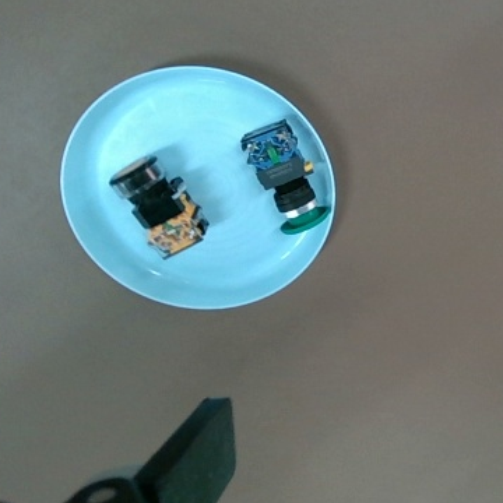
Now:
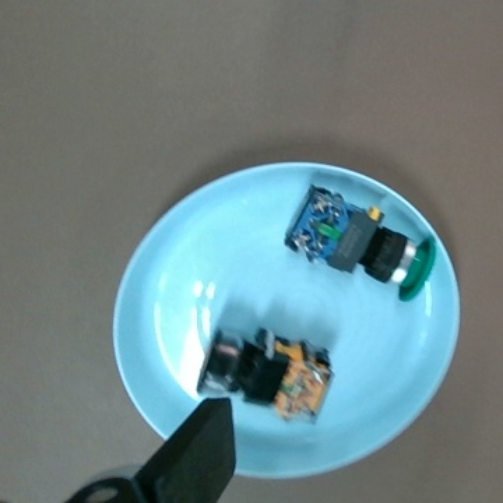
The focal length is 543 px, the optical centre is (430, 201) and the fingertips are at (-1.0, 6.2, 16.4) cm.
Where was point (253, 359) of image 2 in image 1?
[162, 192]
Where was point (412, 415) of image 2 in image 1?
[230, 306]
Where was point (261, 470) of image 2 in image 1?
[103, 265]
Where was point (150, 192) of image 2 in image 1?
[184, 43]
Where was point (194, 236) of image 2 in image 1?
[188, 90]
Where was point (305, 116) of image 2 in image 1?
[314, 77]
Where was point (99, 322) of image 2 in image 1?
[81, 92]
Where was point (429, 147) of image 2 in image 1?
[372, 155]
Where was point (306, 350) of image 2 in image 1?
[197, 212]
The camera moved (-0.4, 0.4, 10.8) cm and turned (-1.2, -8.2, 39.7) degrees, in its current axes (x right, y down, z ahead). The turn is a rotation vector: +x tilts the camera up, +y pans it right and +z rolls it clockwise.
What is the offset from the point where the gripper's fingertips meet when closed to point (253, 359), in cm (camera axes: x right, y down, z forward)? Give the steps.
In image 1: (162, 192)
Lens distortion: small
Without the rotation = (162, 192) rotated by (1.2, 8.2, -39.7) degrees = (296, 321)
Disparity in x = 296 - 253 = 43 px
Pixels from centre = 296 - 430 = -134 px
Depth = (focal length * move right - pixels from centre * move ahead) / disparity = (543 * (-0.4) - (-134) * 10.8) / 43 = (-217.2 - (-1447.2)) / 43 = 1230 / 43 = 28.6 cm
Right of the camera = (x - centre x) * depth / focal length = (253 - 430) * 28.6 / 543 = -9.3 cm
Down from the camera = (y - centre y) * depth / focal length = (359 - 201) * 28.6 / 543 = 8.3 cm
From the fingertips = (right, down, depth) - fingertips = (-9.3, 8.3, 28.6) - (-1.0, 6.2, 16.4) = (-8.3, 2.1, 12.2) cm
Between the fingers? no
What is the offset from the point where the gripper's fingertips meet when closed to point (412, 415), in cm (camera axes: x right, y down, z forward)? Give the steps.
In image 1: (230, 306)
Lens distortion: small
Without the rotation = (230, 306) rotated by (1.2, 8.2, -39.7) degrees = (413, 367)
Disparity in y = 367 - 415 = -48 px
Pixels from centre = 367 - 201 = 166 px
Depth = (focal length * move down - pixels from centre * move ahead) / disparity = (543 * 0.4 - 166 * 10.8) / (-48) = (217.2 - 1792.8) / (-48) = -1575.6 / (-48) = 32.8 cm
Right of the camera = (x - centre x) * depth / focal length = (412 - 430) * 32.8 / 543 = -1.1 cm
Down from the camera = (y - centre y) * depth / focal length = (415 - 201) * 32.8 / 543 = 12.9 cm
From the fingertips = (right, down, depth) - fingertips = (-1.1, 12.9, 32.8) - (-1.0, 6.2, 16.4) = (-0.1, 6.7, 16.4) cm
Between the fingers? no
